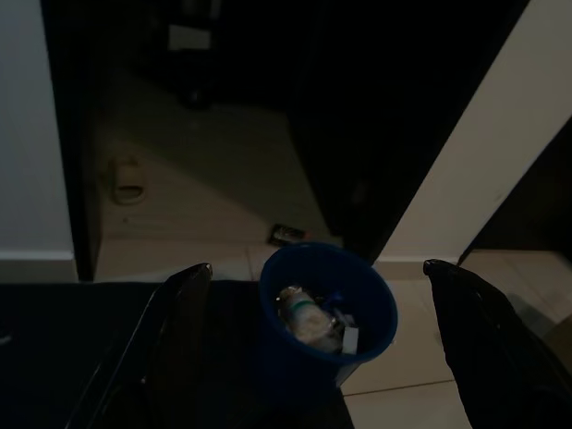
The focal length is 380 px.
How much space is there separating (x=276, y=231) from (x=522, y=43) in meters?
0.793

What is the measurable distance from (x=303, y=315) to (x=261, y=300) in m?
0.107

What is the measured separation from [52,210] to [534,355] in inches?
35.04

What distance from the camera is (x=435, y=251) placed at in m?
1.204

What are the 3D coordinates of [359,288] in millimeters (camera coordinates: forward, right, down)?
(856, 167, 168)

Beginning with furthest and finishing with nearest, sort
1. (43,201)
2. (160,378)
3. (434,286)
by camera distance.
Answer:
(43,201), (434,286), (160,378)

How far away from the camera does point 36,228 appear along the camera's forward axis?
31.27 inches

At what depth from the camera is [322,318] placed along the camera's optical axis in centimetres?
77.6

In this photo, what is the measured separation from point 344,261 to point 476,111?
0.473m

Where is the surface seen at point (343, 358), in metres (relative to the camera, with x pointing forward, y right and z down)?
(0.687, 0.104, 0.263)

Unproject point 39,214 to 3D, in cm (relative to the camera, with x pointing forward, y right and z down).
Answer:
(77.5, -51.7, -0.1)

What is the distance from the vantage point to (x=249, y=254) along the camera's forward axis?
110.3cm

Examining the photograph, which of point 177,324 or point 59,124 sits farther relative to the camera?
point 59,124

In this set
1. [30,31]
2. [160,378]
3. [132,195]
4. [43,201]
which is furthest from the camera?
[132,195]

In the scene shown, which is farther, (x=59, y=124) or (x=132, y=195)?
(x=132, y=195)

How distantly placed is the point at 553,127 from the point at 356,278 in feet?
2.189

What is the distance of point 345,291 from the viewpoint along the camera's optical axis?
87.5 centimetres

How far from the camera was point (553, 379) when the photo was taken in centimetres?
6.4

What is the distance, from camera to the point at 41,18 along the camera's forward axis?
56.8cm

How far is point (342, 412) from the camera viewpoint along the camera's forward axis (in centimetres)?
83.4

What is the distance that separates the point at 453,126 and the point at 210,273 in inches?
35.80

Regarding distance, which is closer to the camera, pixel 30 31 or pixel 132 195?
pixel 30 31

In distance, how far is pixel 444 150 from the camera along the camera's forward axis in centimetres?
93.4
